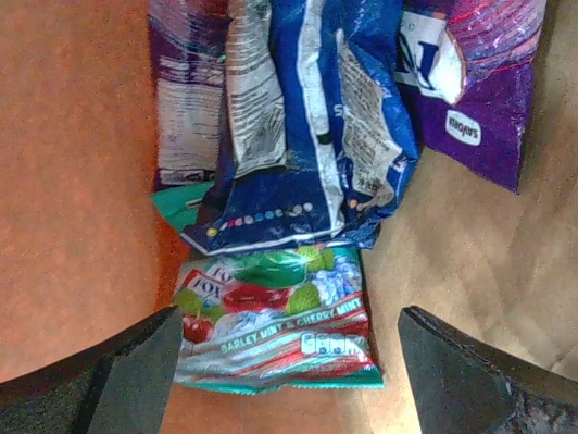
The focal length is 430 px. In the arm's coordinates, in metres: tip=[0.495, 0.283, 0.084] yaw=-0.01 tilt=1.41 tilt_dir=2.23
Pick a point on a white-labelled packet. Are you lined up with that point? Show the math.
White-labelled packet: at (197, 98)
Going straight down, the gripper lands at: (476, 313)
Offset right in the picture: about -0.117 m
Offset up in the picture: about 0.123 m
Picture right, in the arm's axes = (cos(yaw), sin(yaw)) = (cos(-0.01), sin(-0.01)) = (1.000, -0.010)
Picture up, in the arm's axes = (-sin(yaw), cos(yaw)) = (0.010, 1.000)
Move = offset right * picture right + offset up * picture up = -0.117 * (1.000, -0.010) + 0.123 * (0.010, 1.000) = (-0.116, 0.124) m
Goal = tip + move = (0.495, 0.283) + (-0.116, 0.124) = (0.379, 0.407) m
Length of the move = sqrt((-0.116)^2 + 0.124^2) = 0.170 m
Lined up (within 0.02 m)? 0.170 >= 0.02, so no
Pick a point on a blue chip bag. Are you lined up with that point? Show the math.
Blue chip bag: at (323, 119)
Going straight down, the gripper lands at: (476, 313)
Offset right in the picture: about -0.081 m
Offset up in the picture: about 0.103 m
Picture right, in the arm's axes = (cos(yaw), sin(yaw)) = (cos(-0.01), sin(-0.01)) = (1.000, -0.010)
Picture up, in the arm's axes = (-sin(yaw), cos(yaw)) = (0.010, 1.000)
Move = offset right * picture right + offset up * picture up = -0.081 * (1.000, -0.010) + 0.103 * (0.010, 1.000) = (-0.080, 0.104) m
Goal = tip + move = (0.495, 0.283) + (-0.080, 0.104) = (0.415, 0.387) m
Length of the move = sqrt((-0.080)^2 + 0.104^2) = 0.131 m
Lined up (within 0.02 m)? 0.131 >= 0.02, so no
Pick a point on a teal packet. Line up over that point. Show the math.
Teal packet: at (274, 315)
Going straight down, the gripper lands at: (476, 313)
Offset right in the picture: about -0.114 m
Offset up in the picture: about -0.010 m
Picture right, in the arm's axes = (cos(yaw), sin(yaw)) = (cos(-0.01), sin(-0.01)) = (1.000, -0.010)
Picture up, in the arm's axes = (-sin(yaw), cos(yaw)) = (0.010, 1.000)
Move = offset right * picture right + offset up * picture up = -0.114 * (1.000, -0.010) + (-0.010) * (0.010, 1.000) = (-0.114, -0.009) m
Goal = tip + move = (0.495, 0.283) + (-0.114, -0.009) = (0.381, 0.274) m
Length of the move = sqrt((-0.114)^2 + (-0.009)^2) = 0.114 m
Lined up to begin with (within 0.02 m)? 0.114 >= 0.02, so no
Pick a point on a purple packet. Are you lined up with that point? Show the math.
Purple packet: at (486, 98)
Going straight down, the gripper lands at: (476, 313)
Offset right in the picture: about 0.024 m
Offset up in the picture: about 0.075 m
Picture right, in the arm's axes = (cos(yaw), sin(yaw)) = (cos(-0.01), sin(-0.01)) = (1.000, -0.010)
Picture up, in the arm's axes = (-sin(yaw), cos(yaw)) = (0.010, 1.000)
Move = offset right * picture right + offset up * picture up = 0.024 * (1.000, -0.010) + 0.075 * (0.010, 1.000) = (0.025, 0.075) m
Goal = tip + move = (0.495, 0.283) + (0.025, 0.075) = (0.520, 0.358) m
Length of the move = sqrt(0.025^2 + 0.075^2) = 0.079 m
Lined up (within 0.02 m)? 0.079 >= 0.02, so no
